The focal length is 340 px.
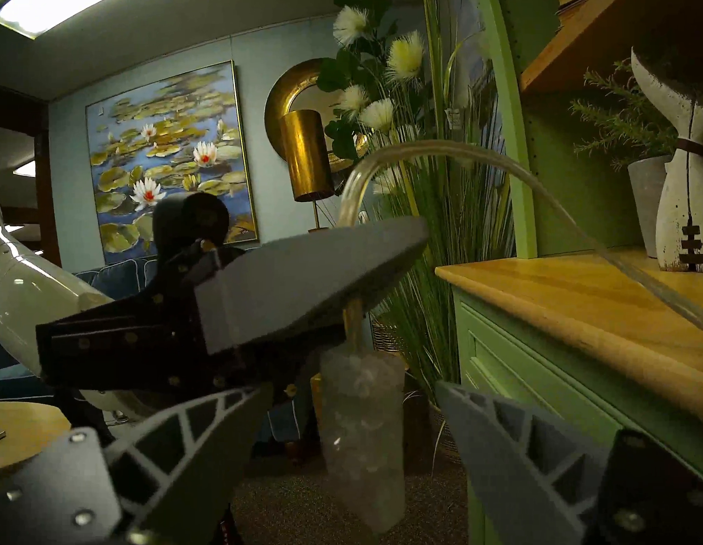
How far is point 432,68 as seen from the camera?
2.794ft

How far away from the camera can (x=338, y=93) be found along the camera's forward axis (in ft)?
6.826

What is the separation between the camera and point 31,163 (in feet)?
7.421

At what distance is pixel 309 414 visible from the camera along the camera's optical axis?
132.8 cm

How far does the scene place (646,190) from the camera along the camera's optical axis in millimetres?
361

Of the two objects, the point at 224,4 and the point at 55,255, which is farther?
the point at 55,255

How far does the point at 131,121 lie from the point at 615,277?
285.7 centimetres

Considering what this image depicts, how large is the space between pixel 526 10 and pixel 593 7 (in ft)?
0.908

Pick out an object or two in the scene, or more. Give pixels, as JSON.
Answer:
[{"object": "inline switch", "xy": [360, 433]}]

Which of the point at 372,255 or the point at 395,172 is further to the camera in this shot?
the point at 395,172

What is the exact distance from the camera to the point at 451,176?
989 millimetres

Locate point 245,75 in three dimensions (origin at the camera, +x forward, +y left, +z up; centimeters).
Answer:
(214.3, 69.4, 130.5)

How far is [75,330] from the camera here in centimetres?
10.4

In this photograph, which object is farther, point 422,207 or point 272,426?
point 272,426

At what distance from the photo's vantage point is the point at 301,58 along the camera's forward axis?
210.6 centimetres

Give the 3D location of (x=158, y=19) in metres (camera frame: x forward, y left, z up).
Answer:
(1.806, 1.176, 1.561)

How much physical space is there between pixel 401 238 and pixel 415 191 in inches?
38.50

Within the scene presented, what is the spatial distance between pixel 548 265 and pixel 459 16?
1.435 meters
